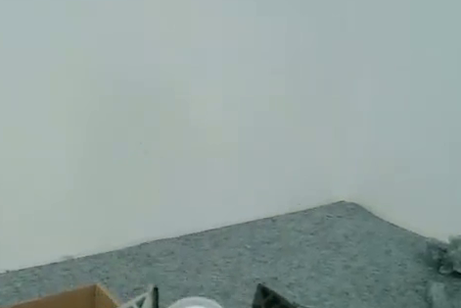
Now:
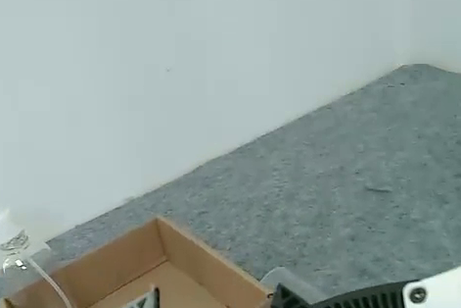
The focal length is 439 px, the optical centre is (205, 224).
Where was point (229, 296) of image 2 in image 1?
out of view
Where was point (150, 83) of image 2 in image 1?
[120, 157]
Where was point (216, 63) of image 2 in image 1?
[185, 156]
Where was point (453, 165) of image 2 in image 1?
[370, 300]
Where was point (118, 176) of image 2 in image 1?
[65, 233]
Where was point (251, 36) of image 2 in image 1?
[220, 142]
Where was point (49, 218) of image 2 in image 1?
out of view
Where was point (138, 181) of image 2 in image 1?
[83, 243]
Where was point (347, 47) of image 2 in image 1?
[299, 173]
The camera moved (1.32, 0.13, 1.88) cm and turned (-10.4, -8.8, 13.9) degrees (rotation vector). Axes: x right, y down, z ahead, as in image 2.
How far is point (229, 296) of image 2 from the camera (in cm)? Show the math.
In image 1: out of view, so can't triangulate
Depth by eye ≈ 34.3 cm
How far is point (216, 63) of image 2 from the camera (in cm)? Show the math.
In image 1: (185, 156)
Lens distortion: small
Corrected for the turn = (185, 156) rotated by (10.4, 8.8, -13.9) degrees = (226, 70)
Shift in x = 226 - 216 = 10 px
Pixels from centre = 226 - 205 = 21 px
Depth = (focal length × move right - pixels from centre × move ahead) / shift = (439 × 1.32 - 21 × 1.88) / 10 = (579.48 - 39.48) / 10 = 540 / 10 = 54.0 cm
